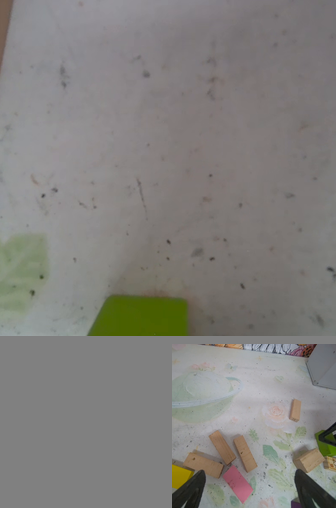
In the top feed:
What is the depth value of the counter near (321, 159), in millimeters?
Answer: About 92 mm
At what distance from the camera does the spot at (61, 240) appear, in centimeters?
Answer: About 10 cm
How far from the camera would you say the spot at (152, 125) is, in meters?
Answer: About 0.10 m
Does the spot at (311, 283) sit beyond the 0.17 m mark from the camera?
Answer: Nope
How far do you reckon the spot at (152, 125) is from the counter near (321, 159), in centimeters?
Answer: About 5 cm
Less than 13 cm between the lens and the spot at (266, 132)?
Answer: Yep
